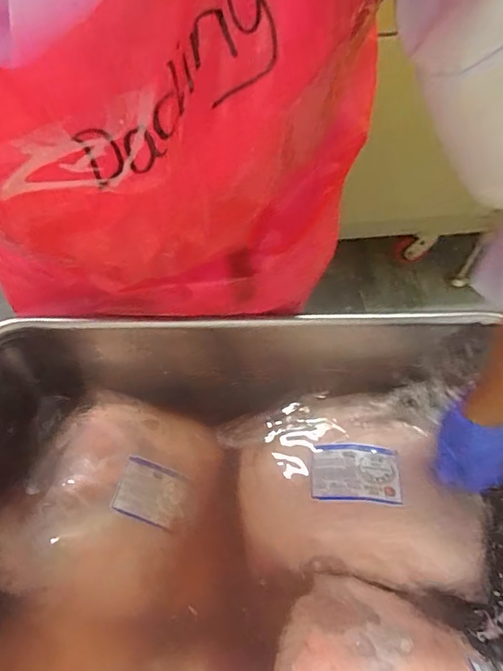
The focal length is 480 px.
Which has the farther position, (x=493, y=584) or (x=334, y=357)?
(x=334, y=357)

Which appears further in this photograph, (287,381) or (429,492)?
(287,381)

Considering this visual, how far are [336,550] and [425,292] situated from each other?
1247 millimetres

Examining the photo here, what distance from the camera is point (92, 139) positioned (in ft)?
0.60

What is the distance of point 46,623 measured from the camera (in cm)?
52.9

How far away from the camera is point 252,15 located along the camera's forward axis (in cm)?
18.4

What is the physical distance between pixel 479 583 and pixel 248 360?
1.348 feet

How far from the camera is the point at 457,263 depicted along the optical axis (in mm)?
1656

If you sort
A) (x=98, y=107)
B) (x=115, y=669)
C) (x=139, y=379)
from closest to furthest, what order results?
1. (x=98, y=107)
2. (x=115, y=669)
3. (x=139, y=379)

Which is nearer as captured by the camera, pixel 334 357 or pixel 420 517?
pixel 420 517

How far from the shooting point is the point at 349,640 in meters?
0.45

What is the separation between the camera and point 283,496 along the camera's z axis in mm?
592

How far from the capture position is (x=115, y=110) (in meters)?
0.17

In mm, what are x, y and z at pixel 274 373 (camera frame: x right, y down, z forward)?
(31, 64, 739)

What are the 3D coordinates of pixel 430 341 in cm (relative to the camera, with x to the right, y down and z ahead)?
(23.2, 1.5, 67.3)

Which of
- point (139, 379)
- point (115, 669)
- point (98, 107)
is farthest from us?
point (139, 379)

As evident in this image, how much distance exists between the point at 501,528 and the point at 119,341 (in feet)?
1.70

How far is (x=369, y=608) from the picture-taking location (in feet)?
1.60

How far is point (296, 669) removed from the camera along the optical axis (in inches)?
17.60

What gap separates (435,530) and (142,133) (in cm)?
54.1

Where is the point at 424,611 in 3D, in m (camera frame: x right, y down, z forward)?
(0.189, 0.308, 0.516)

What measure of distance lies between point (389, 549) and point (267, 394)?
27.7 centimetres

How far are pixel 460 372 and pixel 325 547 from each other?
30.7cm
